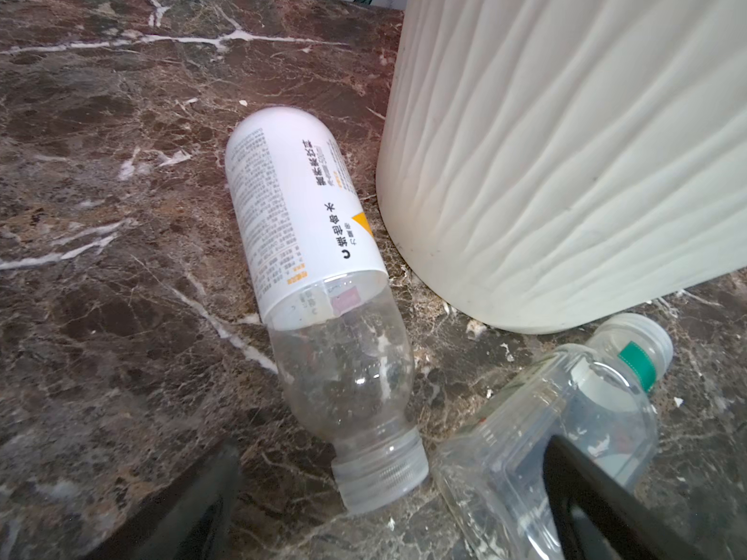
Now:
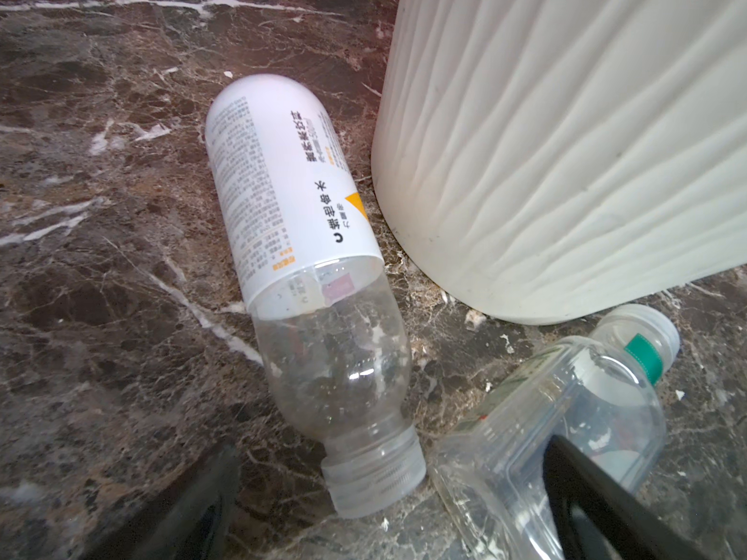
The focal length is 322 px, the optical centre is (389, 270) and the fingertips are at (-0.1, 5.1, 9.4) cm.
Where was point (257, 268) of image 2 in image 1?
[272, 283]
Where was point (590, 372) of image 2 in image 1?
[588, 379]
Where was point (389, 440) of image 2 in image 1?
[394, 440]
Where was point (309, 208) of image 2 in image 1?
[319, 227]
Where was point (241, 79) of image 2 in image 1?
[258, 111]
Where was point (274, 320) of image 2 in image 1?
[287, 330]
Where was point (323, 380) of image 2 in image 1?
[333, 383]
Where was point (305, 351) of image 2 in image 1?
[315, 360]
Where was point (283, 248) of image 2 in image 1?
[296, 264]
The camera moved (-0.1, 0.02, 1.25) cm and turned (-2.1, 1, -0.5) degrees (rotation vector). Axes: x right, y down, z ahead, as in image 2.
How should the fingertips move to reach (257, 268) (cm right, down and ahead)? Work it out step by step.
In image 1: (272, 283)
Lens distortion: small
Without the rotation = (272, 283) rotated by (2.1, -1, 0.5) degrees = (266, 270)
Shift in x = 266 − 257 = 9 px, too small to triangulate
Depth by eye ≈ 13.0 cm
Right of the camera = (x − centre x) × depth ÷ focal length = (257 − 389) × 13.0 ÷ 322 = -5.3 cm
Down from the camera = (y − centre y) × depth ÷ focal length = (268 − 270) × 13.0 ÷ 322 = -0.1 cm
Offset = (right, down, depth) − fingertips = (-5.3, -0.1, 13.0) − (-0.1, 5.1, 9.4) = (-5.2, -5.2, 3.6) cm
Would the fingertips close on that exact spot? no
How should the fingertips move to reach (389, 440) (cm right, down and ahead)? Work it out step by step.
In image 1: (394, 440)
Lens distortion: small
Without the rotation = (394, 440) rotated by (2.1, -1, 0.5) degrees = (387, 425)
Shift in y = 425 − 440 = -15 px
Pixels from centre = 425 − 270 = 155 px
Depth = (focal length × move down − pixels from centre × move ahead) ÷ shift = (322 × 0.02 − 155 × 1.25) ÷ (-15) = (6.44 − 193.75) ÷ (-15) = -187.31 ÷ (-15) = 12.5 cm
Right of the camera ≈ 0.0 cm
Down from the camera ≈ 6.2 cm
Offset = (right, down, depth) − fingertips = (0.0, 6.2, 12.5) − (-0.1, 5.1, 9.4) = (0.1, 1.1, 3.1) cm
Would the fingertips close on that exact spot? no
